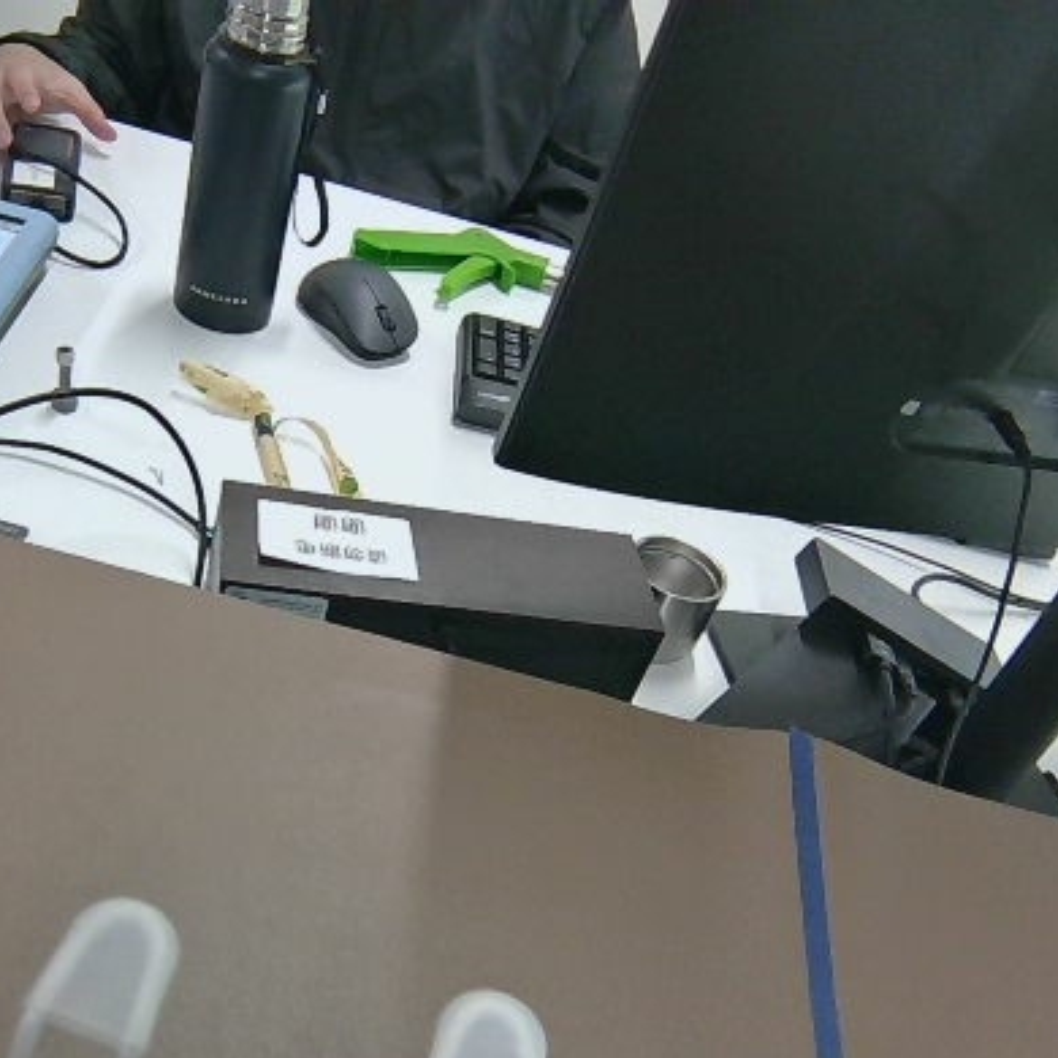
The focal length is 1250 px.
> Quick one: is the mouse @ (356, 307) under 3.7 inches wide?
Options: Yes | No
Yes
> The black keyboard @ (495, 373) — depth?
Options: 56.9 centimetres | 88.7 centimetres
88.7 centimetres
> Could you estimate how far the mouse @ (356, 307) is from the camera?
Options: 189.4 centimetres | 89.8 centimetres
89.8 centimetres
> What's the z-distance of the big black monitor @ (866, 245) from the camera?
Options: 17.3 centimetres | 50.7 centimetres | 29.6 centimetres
50.7 centimetres
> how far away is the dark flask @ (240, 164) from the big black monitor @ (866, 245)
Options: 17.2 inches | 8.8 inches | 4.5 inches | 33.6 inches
17.2 inches
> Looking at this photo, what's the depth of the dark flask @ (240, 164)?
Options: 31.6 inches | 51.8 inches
31.6 inches
